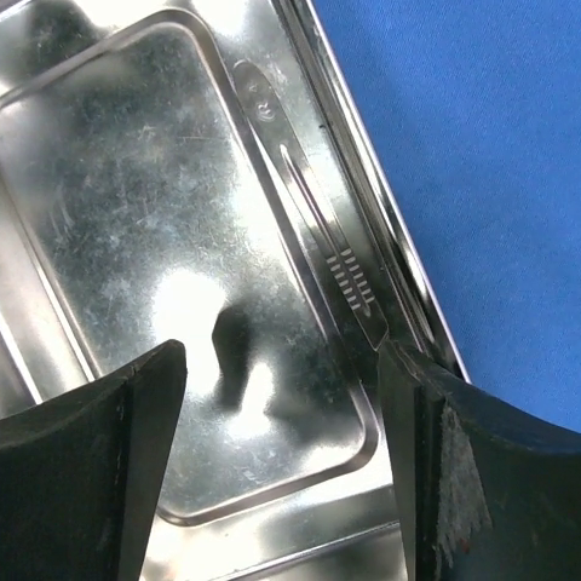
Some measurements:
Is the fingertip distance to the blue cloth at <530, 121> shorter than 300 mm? Yes.
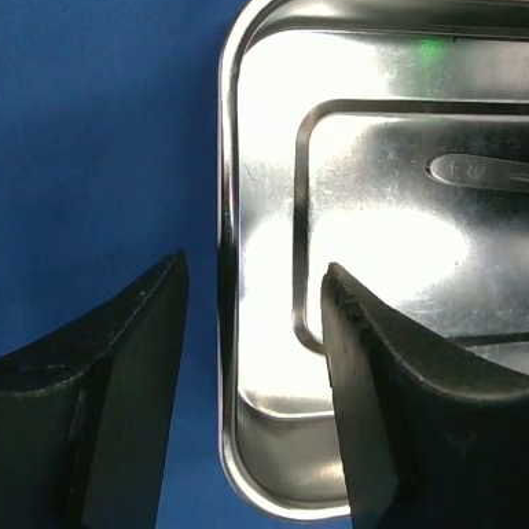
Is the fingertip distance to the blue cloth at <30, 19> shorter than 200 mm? Yes.
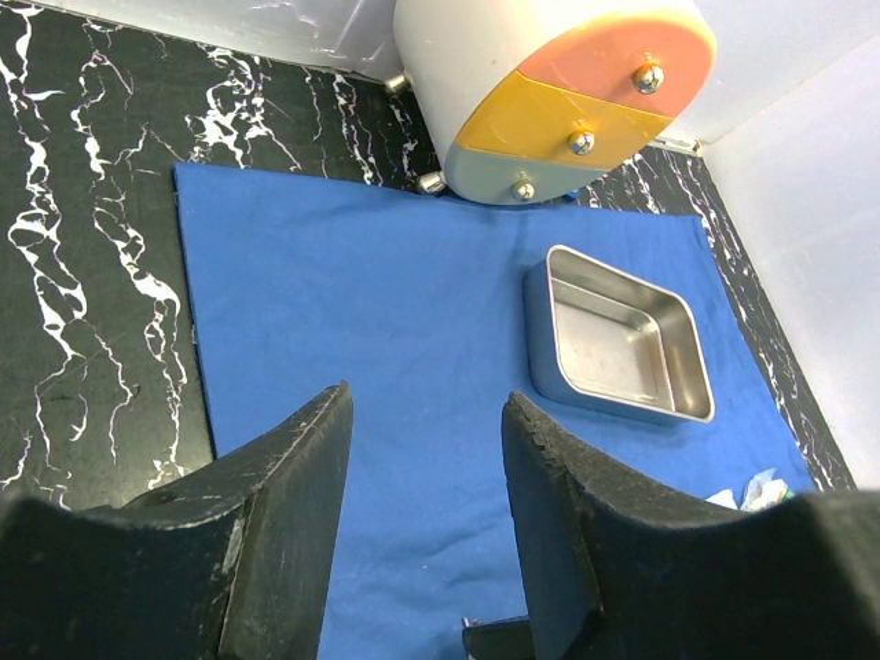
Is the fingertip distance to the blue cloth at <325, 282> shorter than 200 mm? No.
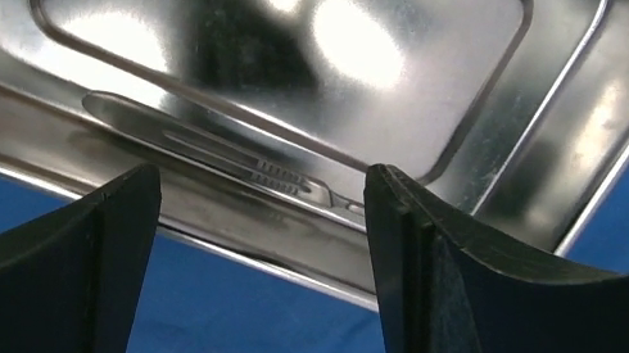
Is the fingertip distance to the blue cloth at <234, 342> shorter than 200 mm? Yes.
